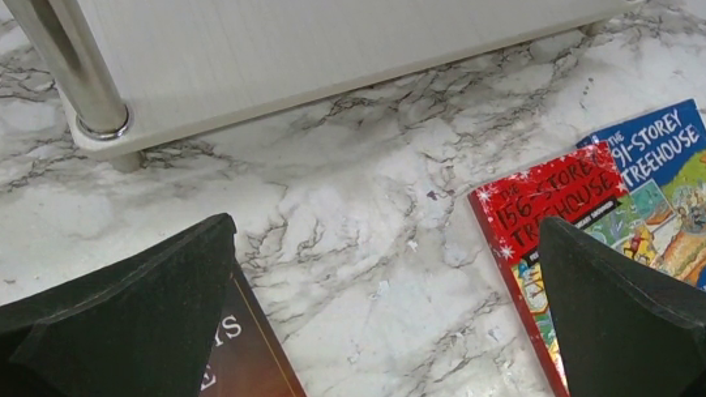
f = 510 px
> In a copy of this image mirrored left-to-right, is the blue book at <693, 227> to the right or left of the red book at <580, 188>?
left
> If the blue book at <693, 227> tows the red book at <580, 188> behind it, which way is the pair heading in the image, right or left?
right
